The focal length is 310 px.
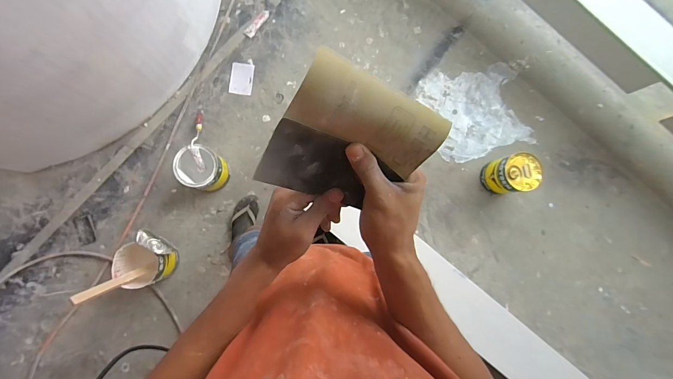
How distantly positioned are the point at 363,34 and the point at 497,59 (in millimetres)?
700

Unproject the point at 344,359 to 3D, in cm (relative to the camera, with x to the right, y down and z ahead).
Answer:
(0.8, 16.9, 31.2)

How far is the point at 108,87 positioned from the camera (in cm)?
111.8

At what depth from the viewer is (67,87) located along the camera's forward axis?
100.9cm

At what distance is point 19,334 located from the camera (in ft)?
4.367

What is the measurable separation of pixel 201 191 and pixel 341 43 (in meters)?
0.975

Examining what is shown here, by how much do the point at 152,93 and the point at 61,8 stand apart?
1.745ft

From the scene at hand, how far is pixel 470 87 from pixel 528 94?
30.2cm

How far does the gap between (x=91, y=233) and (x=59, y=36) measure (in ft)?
2.793

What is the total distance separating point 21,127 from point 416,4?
1.728m

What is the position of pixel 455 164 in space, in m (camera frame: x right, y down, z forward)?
(0.579, -0.121, 1.534)

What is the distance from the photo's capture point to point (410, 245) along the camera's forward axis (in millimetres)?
347

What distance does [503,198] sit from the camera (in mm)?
1552

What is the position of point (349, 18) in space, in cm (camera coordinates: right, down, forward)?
(6.4, -85.2, 156.8)

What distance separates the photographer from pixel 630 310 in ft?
5.059

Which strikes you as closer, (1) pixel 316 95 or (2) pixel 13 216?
(1) pixel 316 95

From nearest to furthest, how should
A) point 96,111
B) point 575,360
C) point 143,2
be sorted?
point 143,2, point 96,111, point 575,360

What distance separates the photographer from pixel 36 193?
135.8 centimetres

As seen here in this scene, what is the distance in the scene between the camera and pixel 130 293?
137.2 centimetres

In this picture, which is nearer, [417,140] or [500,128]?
[417,140]

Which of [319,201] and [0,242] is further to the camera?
[0,242]

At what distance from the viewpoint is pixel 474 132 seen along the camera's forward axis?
61.49 inches

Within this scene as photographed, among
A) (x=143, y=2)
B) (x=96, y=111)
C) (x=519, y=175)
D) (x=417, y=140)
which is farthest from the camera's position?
(x=519, y=175)
